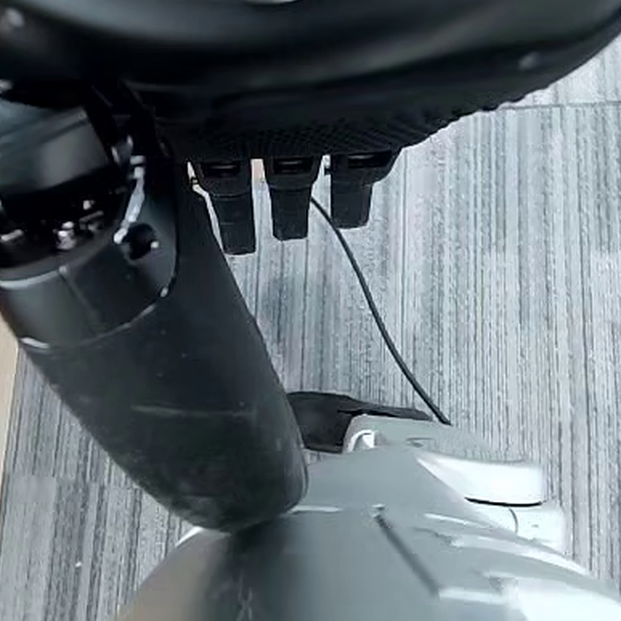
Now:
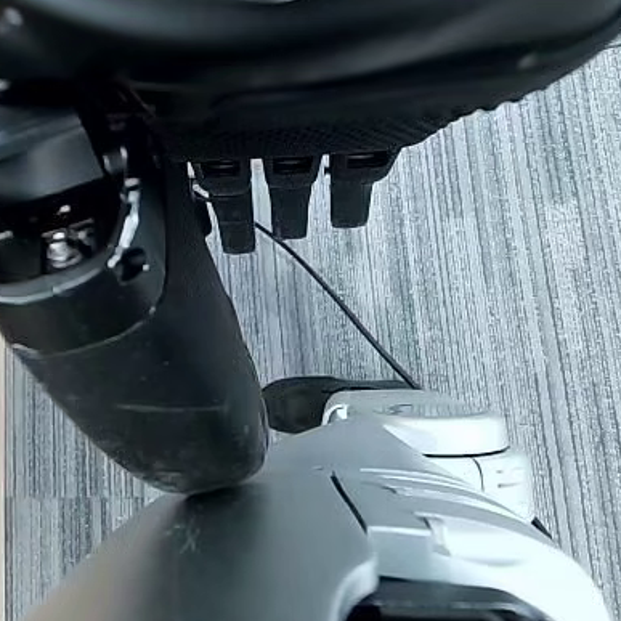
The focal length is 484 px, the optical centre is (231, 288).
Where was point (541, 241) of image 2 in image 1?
[583, 288]
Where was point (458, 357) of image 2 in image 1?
[482, 394]
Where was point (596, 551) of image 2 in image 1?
hidden
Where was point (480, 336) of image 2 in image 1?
[508, 376]
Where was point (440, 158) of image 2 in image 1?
[489, 188]
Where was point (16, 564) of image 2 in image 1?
[6, 539]
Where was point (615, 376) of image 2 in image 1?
out of view
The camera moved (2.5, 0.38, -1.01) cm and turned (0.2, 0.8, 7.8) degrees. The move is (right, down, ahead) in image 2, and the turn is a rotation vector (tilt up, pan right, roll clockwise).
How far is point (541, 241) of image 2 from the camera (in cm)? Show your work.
Same point in image 1: (583, 288)
Lens distortion: small
With the camera's turn undone = (583, 288) rotated by (-0.2, -0.8, -7.8) degrees = (570, 243)
Disparity in x = 570 - 541 = 29 px
Pixels from centre = 570 - 231 = 339 px
Depth = (focal length · move right - pixels from centre · move ahead) / disparity = (484 · 2.5 - 339 · (-1.01)) / 29 = (1210 - (-342.39)) / 29 = 1552.39 / 29 = 53.5 cm
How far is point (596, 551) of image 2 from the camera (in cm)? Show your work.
Same point in image 1: hidden, so can't triangulate
Depth ≈ 49.4 cm
